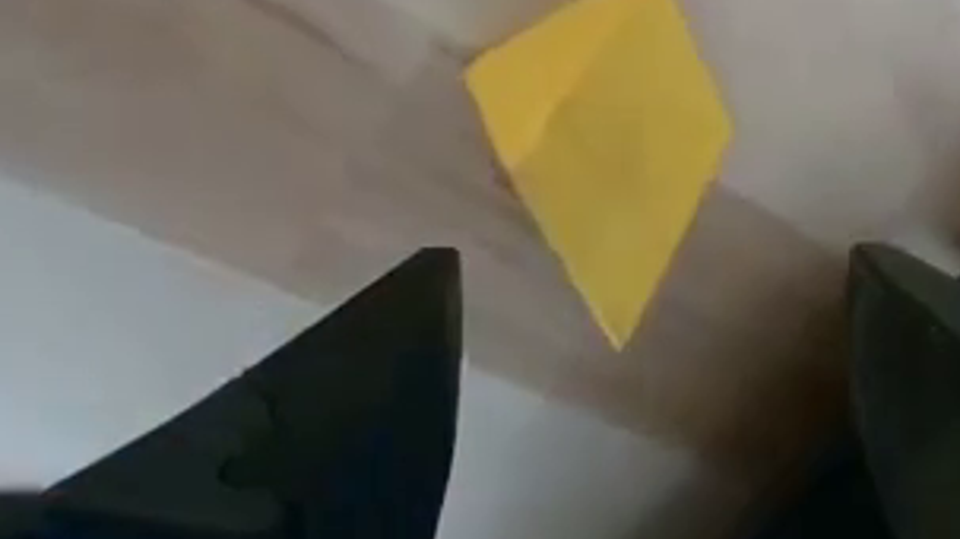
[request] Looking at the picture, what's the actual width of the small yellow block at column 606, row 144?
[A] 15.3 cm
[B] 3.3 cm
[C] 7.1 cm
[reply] B
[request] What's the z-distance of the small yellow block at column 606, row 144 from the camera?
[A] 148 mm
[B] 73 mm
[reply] A
